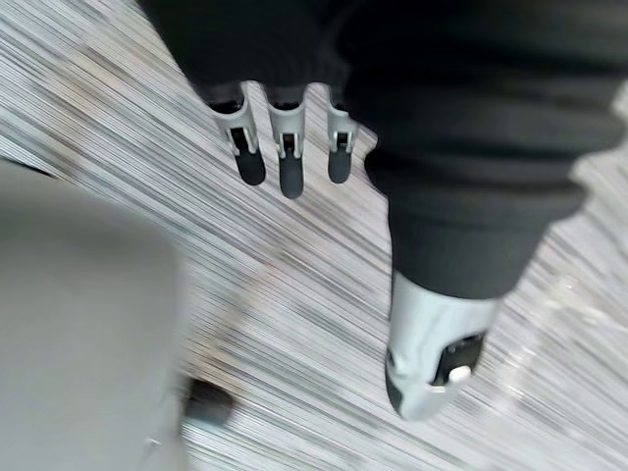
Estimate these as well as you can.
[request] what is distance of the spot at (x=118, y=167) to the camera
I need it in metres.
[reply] The depth is 0.461 metres.
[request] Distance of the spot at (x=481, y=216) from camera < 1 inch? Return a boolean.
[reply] false
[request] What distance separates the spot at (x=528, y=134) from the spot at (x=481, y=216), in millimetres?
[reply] My estimate is 23 millimetres.
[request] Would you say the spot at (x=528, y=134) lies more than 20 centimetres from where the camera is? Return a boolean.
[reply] false
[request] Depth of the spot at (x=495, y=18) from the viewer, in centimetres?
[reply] 6.0 centimetres, roughly.
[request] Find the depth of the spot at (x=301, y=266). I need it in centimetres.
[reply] Looks like 55.4 centimetres.
